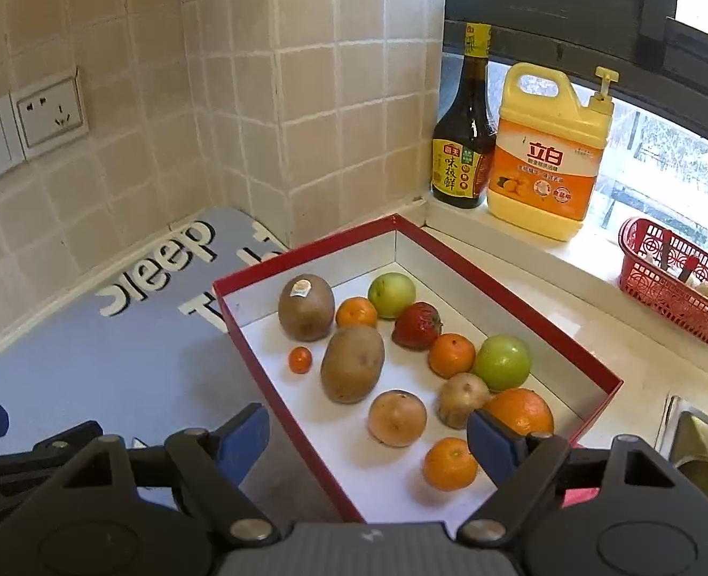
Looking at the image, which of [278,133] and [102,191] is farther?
[102,191]

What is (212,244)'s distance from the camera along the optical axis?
466 millimetres

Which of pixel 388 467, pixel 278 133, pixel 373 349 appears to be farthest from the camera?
pixel 278 133

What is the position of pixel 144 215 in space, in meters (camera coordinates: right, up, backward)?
(-0.283, 0.102, -0.481)

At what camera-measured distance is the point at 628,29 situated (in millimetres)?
320

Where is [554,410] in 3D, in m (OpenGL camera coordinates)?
(0.178, -0.107, -0.309)

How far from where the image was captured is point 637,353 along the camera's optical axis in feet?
1.275

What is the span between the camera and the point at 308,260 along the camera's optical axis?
0.410 meters

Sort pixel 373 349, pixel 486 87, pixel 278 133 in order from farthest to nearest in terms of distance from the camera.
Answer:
1. pixel 486 87
2. pixel 278 133
3. pixel 373 349

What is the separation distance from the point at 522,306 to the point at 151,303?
40.2 centimetres

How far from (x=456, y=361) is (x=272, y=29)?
34.4 cm

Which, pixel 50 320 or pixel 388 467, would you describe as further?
pixel 50 320

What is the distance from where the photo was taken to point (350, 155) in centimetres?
44.7

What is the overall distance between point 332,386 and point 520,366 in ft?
0.510

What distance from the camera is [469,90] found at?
0.475 meters

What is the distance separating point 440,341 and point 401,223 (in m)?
0.157

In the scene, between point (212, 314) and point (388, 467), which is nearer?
point (388, 467)

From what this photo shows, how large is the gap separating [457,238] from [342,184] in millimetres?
205

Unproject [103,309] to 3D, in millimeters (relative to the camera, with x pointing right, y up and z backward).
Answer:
(-306, -20, -416)

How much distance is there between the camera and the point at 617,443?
7.2 centimetres

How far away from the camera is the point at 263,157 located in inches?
15.99

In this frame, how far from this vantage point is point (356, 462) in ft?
0.941

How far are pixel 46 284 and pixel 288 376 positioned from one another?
0.351 metres
